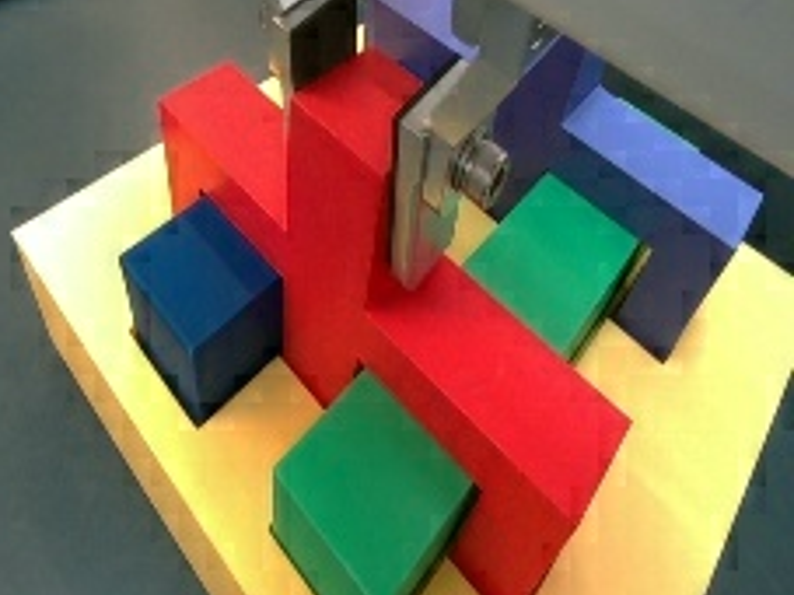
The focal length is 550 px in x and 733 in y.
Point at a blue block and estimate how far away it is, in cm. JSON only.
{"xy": [208, 309], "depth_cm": 15.8}
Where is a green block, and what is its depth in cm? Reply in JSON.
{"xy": [365, 502], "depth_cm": 13.4}
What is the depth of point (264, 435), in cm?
17.1
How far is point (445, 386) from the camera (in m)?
0.133
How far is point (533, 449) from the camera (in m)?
0.126
